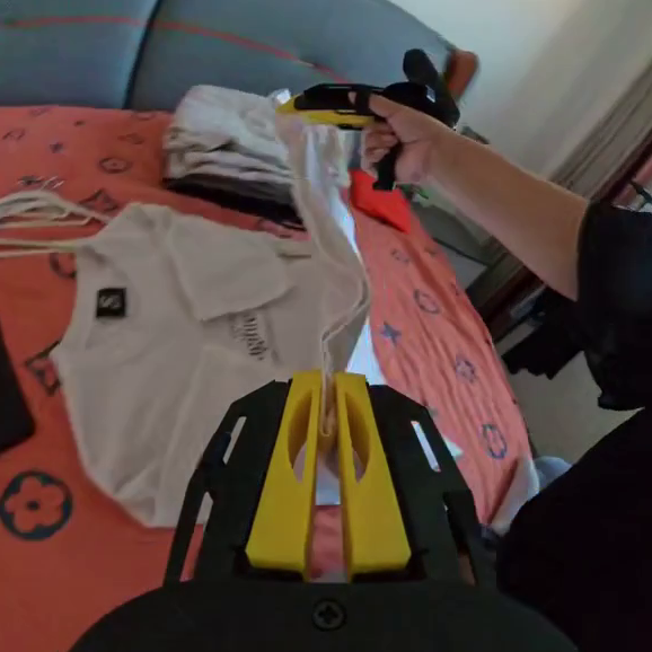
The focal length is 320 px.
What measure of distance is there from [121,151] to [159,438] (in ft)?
2.101

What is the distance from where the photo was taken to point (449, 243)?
49.70 inches

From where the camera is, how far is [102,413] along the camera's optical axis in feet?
0.777

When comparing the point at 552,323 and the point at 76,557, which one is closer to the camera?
the point at 76,557

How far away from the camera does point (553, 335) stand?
3.509 feet

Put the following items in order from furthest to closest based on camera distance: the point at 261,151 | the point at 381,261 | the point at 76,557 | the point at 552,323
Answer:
the point at 552,323
the point at 381,261
the point at 261,151
the point at 76,557

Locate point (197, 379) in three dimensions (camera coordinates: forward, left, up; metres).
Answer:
(0.311, 0.134, -0.053)

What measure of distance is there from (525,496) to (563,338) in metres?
0.896

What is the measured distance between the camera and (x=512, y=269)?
1556 millimetres

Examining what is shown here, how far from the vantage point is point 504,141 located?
130.1 centimetres

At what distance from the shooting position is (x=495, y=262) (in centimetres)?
162.7

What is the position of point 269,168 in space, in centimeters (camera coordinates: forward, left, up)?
(55.5, 10.4, 29.7)

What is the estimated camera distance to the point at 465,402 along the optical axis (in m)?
0.530

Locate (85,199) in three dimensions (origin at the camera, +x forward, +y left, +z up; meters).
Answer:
(0.412, 0.389, 0.222)

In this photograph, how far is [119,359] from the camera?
282 millimetres

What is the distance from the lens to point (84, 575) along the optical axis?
0.150 metres

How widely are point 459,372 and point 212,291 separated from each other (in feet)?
1.524

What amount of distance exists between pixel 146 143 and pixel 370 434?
81.5 centimetres

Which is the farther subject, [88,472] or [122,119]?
[122,119]

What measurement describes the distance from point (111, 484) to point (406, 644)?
0.270m

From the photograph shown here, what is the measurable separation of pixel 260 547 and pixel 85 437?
25.3 cm

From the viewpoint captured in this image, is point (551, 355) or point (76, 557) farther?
point (551, 355)

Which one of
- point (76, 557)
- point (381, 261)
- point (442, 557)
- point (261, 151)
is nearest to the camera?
point (442, 557)
